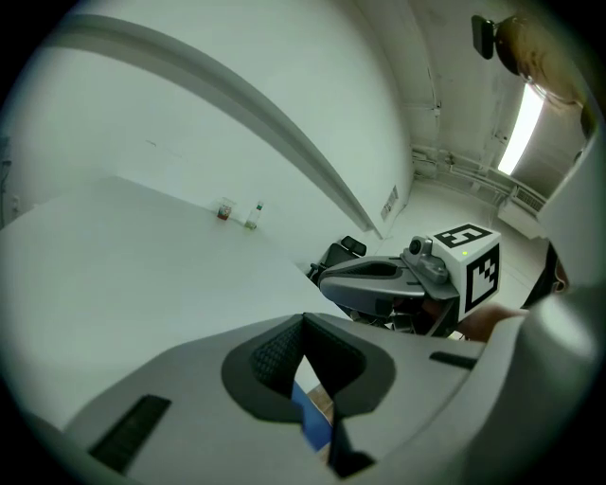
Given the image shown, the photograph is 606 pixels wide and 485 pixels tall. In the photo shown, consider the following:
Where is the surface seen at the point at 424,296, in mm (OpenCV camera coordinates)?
(109, 47, 101)

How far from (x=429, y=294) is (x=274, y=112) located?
1066 millimetres

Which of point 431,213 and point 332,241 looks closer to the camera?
point 332,241

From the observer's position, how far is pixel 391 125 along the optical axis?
1310 millimetres

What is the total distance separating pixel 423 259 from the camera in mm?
127

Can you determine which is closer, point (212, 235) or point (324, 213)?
point (212, 235)

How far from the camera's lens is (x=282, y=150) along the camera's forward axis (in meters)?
0.918

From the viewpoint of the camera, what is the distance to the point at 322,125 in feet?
2.779

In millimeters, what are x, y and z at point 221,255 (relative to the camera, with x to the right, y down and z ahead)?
(-278, 42, 446)

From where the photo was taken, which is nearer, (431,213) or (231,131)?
(231,131)

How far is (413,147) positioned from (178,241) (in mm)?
3284

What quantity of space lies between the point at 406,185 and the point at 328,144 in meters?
2.401

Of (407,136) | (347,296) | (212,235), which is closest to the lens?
(347,296)

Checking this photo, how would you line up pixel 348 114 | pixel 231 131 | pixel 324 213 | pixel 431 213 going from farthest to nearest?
1. pixel 431 213
2. pixel 324 213
3. pixel 348 114
4. pixel 231 131

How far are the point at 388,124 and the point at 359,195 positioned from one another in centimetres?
101.3

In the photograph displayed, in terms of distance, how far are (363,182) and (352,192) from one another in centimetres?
20.8

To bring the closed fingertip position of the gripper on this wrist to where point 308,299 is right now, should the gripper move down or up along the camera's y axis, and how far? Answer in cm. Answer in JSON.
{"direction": "down", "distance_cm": 15.1}

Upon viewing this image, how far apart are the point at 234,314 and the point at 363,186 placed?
64.64 inches

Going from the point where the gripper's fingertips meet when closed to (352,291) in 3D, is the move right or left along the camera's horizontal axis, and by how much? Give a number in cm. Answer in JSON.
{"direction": "right", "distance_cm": 4.0}

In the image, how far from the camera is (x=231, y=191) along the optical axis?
849 millimetres

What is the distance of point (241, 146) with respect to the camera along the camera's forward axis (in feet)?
2.463

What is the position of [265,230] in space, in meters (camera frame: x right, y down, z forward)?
(-0.308, -0.103, 1.154)

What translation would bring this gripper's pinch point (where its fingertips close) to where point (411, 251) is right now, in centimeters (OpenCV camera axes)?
(12.3, -4.3, 3.9)

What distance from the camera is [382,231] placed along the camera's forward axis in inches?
96.31

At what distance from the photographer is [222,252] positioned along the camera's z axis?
1.539ft

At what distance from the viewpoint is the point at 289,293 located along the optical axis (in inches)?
18.51

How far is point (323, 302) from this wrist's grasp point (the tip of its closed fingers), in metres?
0.458
